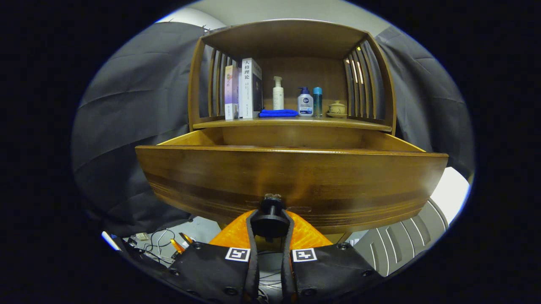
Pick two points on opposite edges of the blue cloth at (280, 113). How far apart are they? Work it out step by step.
Real size ≈ 13.6 cm
Endpoints: (259, 113), (298, 113)
Apparent size = 298 − 259 = 39 px
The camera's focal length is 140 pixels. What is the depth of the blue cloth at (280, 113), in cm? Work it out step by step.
Depth = focal length × real size / apparent size = 140 × 13.6 / 39 = 48.8 cm
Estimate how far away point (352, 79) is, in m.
0.418
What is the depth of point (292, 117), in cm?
41.0
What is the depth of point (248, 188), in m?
0.148
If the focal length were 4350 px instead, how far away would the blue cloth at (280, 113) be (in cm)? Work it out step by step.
Depth = focal length × real size / apparent size = 4350 × 13.6 / 39 = 1516.9 cm
